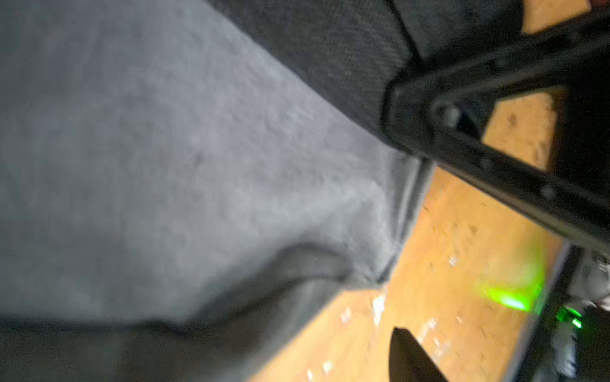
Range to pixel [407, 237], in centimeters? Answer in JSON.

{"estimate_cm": 15.2}

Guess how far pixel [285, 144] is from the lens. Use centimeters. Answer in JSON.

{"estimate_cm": 9.1}

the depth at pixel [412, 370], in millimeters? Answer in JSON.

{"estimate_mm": 76}

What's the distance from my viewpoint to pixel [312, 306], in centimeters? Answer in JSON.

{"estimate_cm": 12.0}

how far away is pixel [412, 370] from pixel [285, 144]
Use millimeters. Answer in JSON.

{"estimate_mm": 66}

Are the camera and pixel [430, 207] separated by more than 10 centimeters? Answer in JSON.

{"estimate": true}

